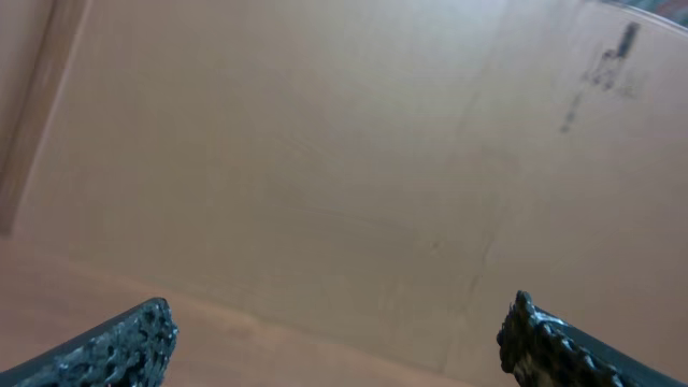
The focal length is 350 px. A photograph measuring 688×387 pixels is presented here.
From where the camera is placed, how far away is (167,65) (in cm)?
57.7

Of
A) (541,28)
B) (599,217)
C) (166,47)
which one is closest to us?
(166,47)

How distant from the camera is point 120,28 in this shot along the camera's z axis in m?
0.564

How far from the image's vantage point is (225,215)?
615 mm

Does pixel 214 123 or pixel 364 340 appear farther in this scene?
pixel 364 340

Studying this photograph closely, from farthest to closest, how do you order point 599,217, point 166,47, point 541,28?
1. point 599,217
2. point 541,28
3. point 166,47

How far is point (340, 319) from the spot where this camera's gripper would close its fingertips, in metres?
0.592

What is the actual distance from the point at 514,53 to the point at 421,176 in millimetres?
276

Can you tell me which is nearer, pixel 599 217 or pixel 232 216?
pixel 232 216

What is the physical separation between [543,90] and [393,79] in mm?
278

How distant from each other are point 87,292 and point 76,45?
15.68 inches

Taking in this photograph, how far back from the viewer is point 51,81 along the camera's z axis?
1.856 ft

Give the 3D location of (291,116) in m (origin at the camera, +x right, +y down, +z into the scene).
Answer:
(-0.092, -0.135, 0.604)

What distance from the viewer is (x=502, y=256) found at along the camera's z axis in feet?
2.179

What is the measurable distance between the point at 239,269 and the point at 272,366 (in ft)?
0.600

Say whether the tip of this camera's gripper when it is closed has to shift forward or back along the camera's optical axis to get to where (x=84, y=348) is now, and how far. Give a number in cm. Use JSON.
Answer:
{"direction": "back", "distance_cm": 3.0}

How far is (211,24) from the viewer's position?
575 mm

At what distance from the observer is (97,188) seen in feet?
1.951

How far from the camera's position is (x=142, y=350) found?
82 millimetres

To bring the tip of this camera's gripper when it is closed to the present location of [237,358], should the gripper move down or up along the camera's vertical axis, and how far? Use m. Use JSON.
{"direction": "down", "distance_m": 0.205}

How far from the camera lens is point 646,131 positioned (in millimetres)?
657

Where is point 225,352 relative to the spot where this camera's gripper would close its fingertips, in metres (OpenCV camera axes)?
(-0.176, 0.198, 0.416)

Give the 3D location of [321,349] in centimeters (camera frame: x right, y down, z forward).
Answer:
(-4.1, 27.3, 61.2)

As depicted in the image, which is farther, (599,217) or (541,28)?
(599,217)

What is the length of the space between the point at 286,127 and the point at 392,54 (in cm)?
22.4

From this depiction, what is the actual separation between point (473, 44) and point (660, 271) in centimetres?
58.7

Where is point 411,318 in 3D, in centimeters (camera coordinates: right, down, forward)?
(12.5, 23.6, 66.3)
